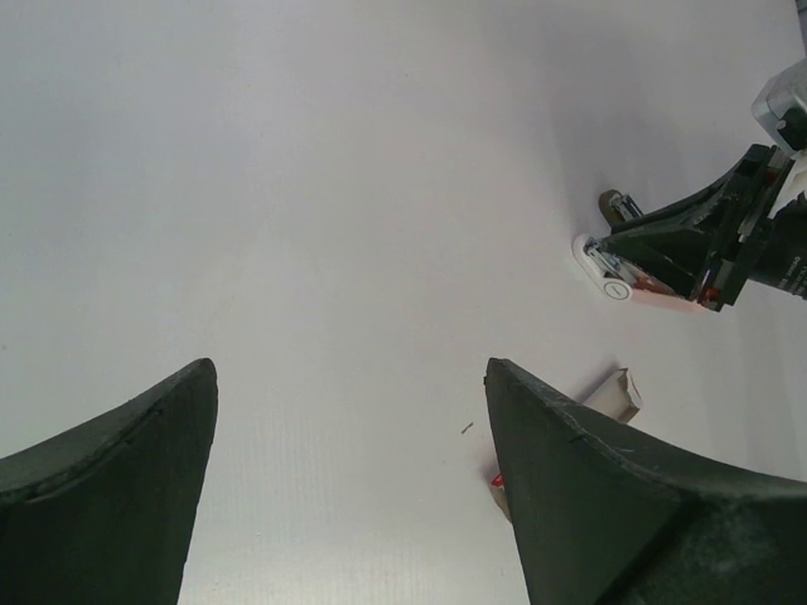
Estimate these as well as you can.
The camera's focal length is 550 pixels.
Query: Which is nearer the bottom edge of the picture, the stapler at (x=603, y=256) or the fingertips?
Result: the fingertips
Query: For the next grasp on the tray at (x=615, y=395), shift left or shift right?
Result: right
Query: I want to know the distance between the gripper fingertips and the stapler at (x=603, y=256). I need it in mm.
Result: around 377 millimetres
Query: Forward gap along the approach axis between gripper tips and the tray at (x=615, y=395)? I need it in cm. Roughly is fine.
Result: around 15 centimetres
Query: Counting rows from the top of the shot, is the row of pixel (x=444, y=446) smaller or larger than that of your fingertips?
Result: larger
